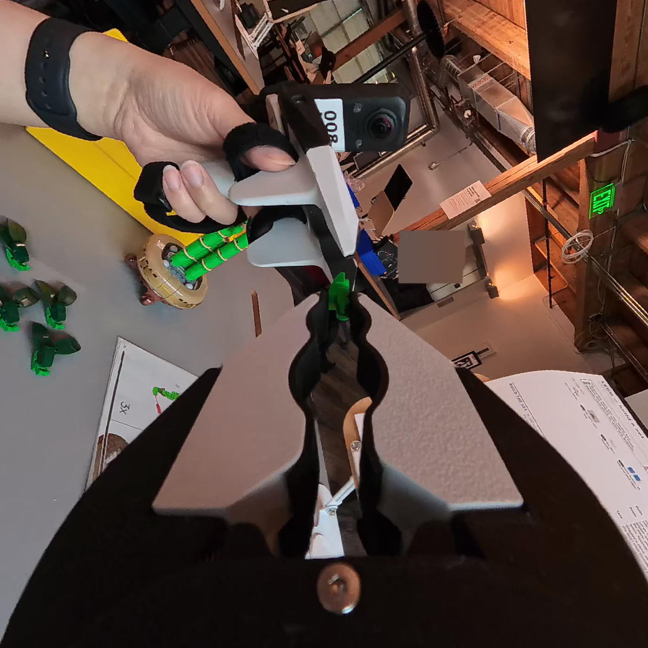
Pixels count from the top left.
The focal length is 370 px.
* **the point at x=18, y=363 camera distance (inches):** 13
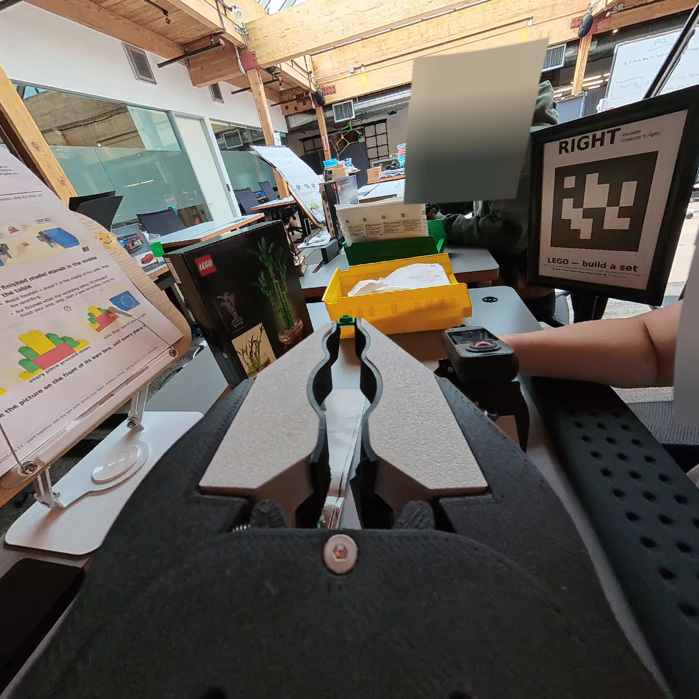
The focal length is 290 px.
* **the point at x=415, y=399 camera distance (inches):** 3
